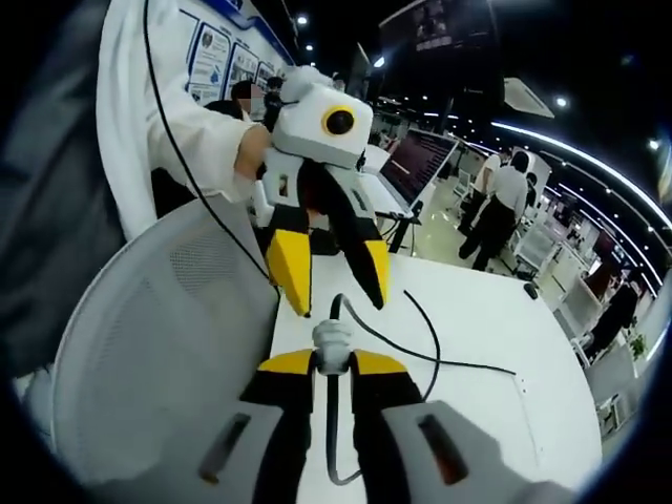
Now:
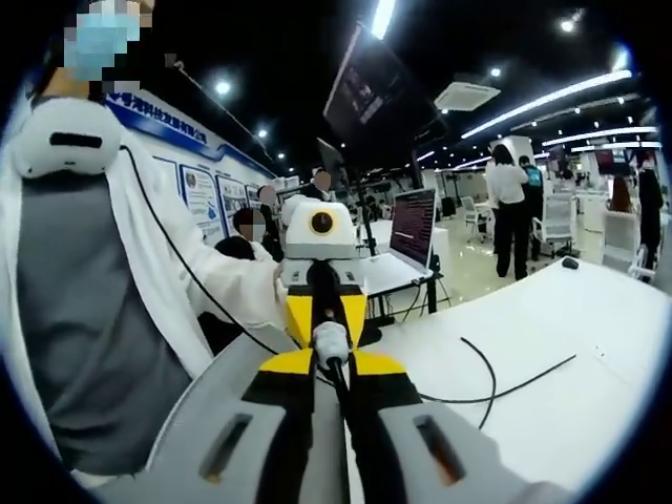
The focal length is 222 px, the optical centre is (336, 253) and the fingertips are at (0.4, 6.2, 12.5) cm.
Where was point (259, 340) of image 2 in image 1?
[213, 210]
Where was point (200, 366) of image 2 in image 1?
[138, 223]
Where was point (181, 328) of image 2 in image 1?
[130, 174]
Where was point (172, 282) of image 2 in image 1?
[136, 121]
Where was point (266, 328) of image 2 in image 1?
[217, 196]
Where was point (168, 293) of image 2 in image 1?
[127, 132]
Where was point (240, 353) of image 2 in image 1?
[188, 222]
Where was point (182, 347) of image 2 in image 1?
[124, 197]
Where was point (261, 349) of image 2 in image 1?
[214, 222]
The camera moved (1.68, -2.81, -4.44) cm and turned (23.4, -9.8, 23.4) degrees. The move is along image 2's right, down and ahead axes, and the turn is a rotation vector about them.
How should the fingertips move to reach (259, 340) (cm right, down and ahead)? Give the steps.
In image 1: (213, 210)
Lens distortion: too large to triangulate
Estimated depth ~ 32.1 cm
Right of the camera ~ -12.3 cm
Down from the camera ~ 14.1 cm
From the fingertips = (right, down, depth) - fingertips = (-12.3, 14.1, 32.1) - (0.4, 6.2, 12.5) = (-12.7, 7.9, 19.6) cm
Between the fingers? no
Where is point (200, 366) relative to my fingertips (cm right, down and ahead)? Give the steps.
In image 1: (138, 223)
Lens distortion: too large to triangulate
Estimated depth ~ 21.7 cm
Right of the camera ~ -17.5 cm
Down from the camera ~ 14.6 cm
From the fingertips = (right, down, depth) - fingertips = (-17.5, 14.6, 21.7) - (0.4, 6.2, 12.5) = (-17.9, 8.4, 9.2) cm
Between the fingers? no
